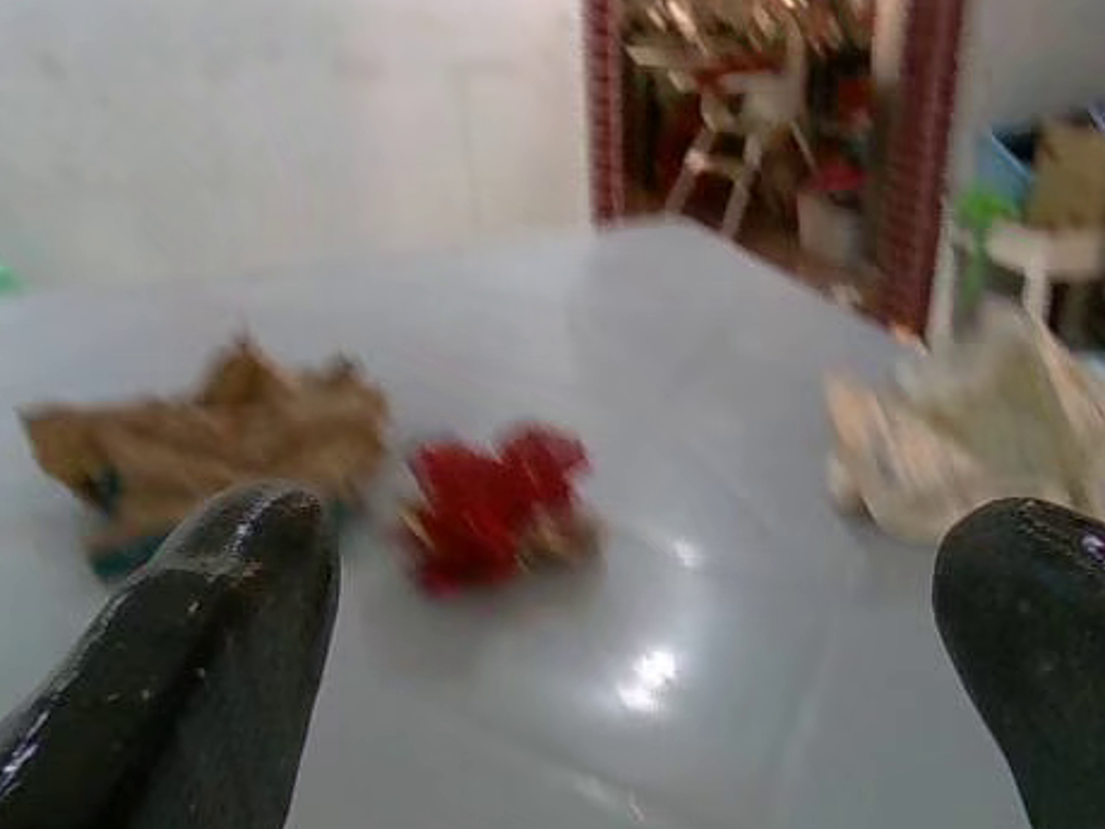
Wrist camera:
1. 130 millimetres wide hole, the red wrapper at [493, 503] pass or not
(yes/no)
Yes
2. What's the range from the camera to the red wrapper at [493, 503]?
Roughly 0.331 metres
